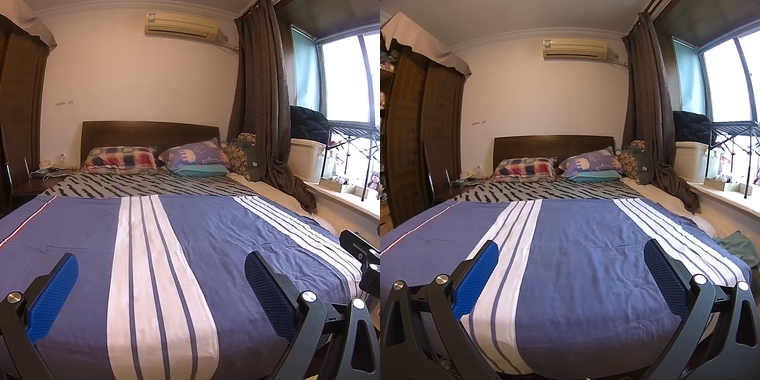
<question>Say the depth of the wide bed at 83,235.</question>
<answer>2.0 feet</answer>
<question>How far does point 232,221 lie from the point of view of this shot?</question>
<answer>2.8 feet</answer>
<question>Range to point 133,43?</question>
<answer>5.9 feet</answer>
<question>how far is it point 118,112 to the wide bed at 83,235</question>
<answer>5.6 feet</answer>
<question>How far does point 118,112 lie from the point of view of this shot?</question>
<answer>6.4 feet</answer>
<question>Compute the depth of point 192,141 in camera coordinates.</question>
<answer>7.0 feet</answer>
